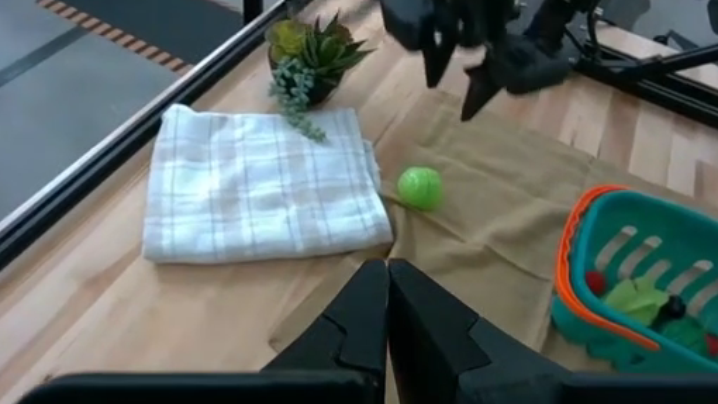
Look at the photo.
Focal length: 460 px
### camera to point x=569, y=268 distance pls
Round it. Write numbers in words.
Forty-one centimetres.

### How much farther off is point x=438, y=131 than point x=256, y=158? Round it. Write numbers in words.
Ten centimetres.

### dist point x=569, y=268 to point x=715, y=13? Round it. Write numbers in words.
One hundred ninety-three centimetres.

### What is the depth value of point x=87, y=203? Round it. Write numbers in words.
Forty-eight centimetres.

